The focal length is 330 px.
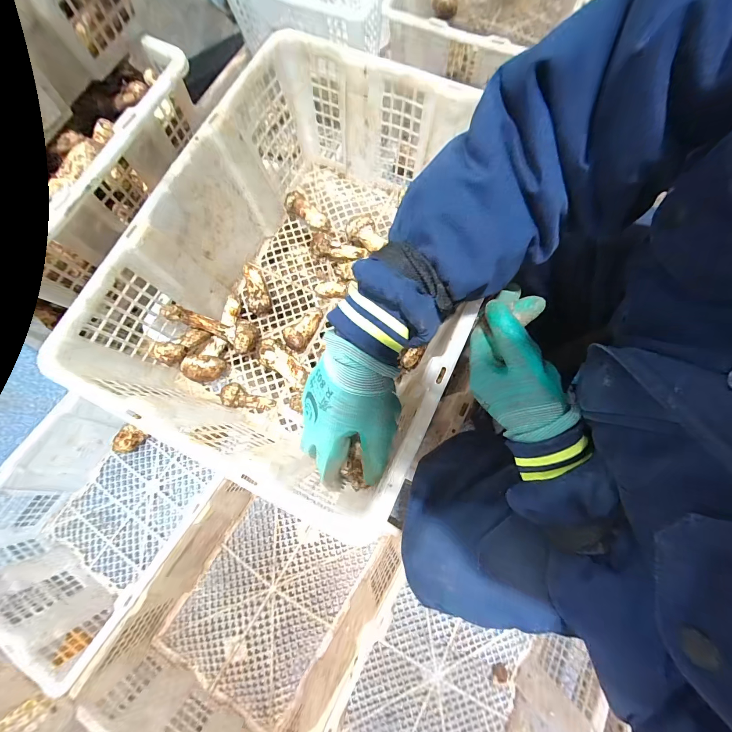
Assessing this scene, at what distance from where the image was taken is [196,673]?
629 mm

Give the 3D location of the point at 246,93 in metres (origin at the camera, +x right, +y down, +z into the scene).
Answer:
(-0.142, -0.323, 0.392)

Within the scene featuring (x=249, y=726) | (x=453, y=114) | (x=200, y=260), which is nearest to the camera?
(x=453, y=114)

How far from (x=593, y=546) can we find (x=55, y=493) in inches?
36.54

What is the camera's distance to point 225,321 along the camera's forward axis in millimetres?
460

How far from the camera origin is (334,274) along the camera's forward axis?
0.500 meters

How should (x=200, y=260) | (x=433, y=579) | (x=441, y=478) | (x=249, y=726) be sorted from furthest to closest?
(x=249, y=726) > (x=200, y=260) > (x=441, y=478) > (x=433, y=579)

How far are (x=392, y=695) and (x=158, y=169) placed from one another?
0.954 metres

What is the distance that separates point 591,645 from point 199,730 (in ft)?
2.232

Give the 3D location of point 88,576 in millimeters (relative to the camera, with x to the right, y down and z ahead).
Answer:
(-552, 419, 658)

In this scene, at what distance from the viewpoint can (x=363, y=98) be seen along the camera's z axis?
413 mm

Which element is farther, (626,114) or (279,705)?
(279,705)

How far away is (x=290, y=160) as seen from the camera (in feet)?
1.665

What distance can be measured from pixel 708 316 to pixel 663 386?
0.050 m

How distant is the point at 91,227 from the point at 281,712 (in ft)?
2.778

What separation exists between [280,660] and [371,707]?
18.9 centimetres

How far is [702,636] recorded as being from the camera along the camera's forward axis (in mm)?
142

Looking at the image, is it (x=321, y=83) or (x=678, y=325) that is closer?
(x=678, y=325)

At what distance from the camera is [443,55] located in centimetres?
65.5

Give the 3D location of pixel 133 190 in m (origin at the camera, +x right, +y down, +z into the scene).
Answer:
(-0.290, -0.220, 0.413)

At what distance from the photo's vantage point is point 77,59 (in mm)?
350

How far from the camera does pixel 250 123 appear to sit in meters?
0.410

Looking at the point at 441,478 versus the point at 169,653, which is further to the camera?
the point at 169,653
